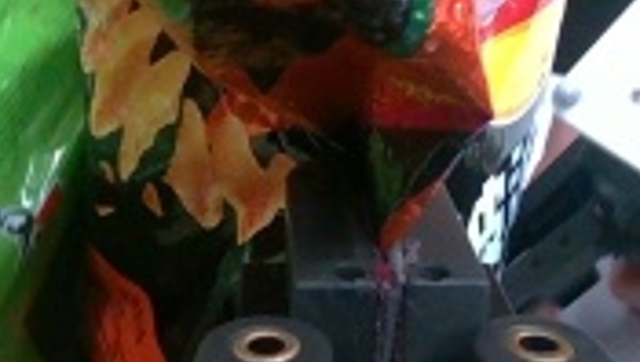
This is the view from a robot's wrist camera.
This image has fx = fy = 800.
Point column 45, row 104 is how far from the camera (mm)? approximately 145mm
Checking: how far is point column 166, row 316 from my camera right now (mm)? approximately 114mm
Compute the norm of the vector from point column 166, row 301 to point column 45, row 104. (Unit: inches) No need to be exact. approximately 2in
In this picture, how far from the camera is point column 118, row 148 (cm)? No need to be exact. approximately 11cm
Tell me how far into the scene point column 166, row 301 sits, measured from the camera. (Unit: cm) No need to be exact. approximately 11cm
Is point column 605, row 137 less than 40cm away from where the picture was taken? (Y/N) Y
